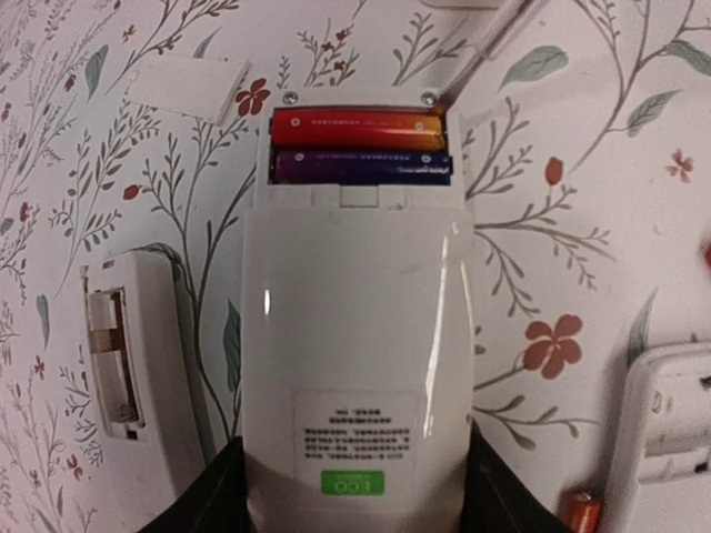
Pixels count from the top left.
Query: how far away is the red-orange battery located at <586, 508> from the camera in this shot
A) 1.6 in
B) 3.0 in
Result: B
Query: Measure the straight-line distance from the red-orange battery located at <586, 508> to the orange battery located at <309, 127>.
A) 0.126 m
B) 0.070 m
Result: A
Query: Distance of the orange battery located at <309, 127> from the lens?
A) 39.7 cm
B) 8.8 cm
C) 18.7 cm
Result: B
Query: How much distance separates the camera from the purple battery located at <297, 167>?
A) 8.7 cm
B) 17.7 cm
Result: A
